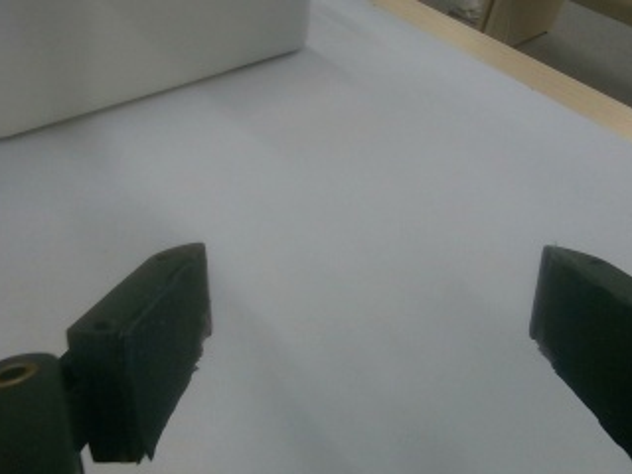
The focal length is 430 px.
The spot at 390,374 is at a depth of 7.8 inches.
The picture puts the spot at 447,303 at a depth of 8.8 inches.
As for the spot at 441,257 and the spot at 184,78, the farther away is the spot at 184,78.
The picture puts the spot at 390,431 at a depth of 7.2 inches.
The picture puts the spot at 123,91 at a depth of 12.1 inches.
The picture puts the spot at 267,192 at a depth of 10.6 inches.
